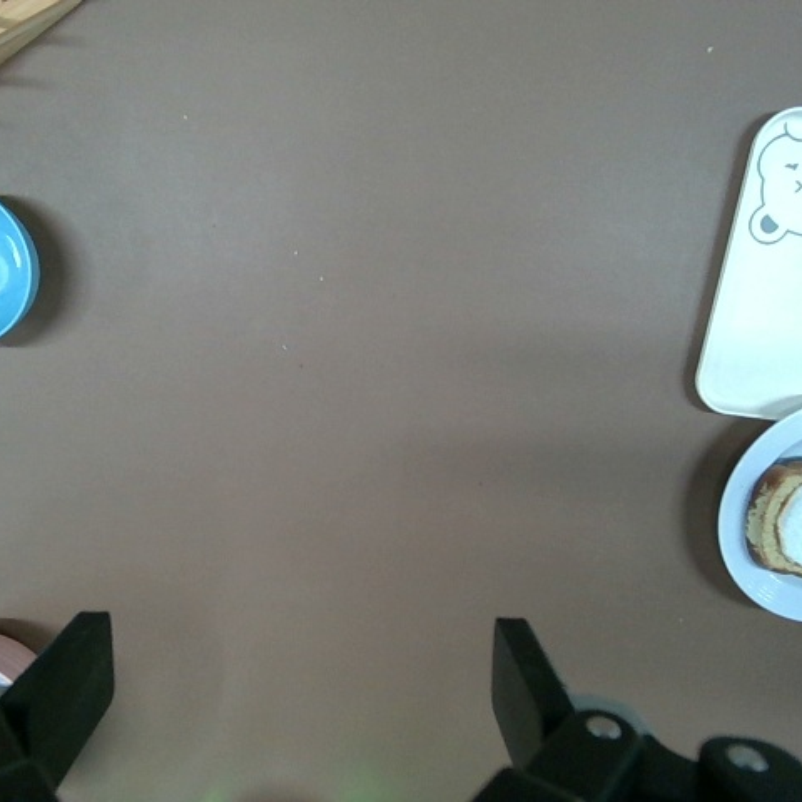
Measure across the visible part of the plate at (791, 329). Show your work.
True size ≈ 26.8 cm
Edge pixels: (785, 112), (785, 416)
Size in pixels = 416 - 112 = 304 px
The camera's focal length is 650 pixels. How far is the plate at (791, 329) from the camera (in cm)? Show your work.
Distance = focal length × true size / size in pixels = 650 × 26.8 / 304 = 57.3 cm
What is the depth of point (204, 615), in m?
0.656
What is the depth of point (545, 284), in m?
0.585
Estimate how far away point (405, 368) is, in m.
0.602
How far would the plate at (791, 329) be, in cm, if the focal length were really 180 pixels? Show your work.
Distance = focal length × true size / size in pixels = 180 × 26.8 / 304 = 15.9 cm
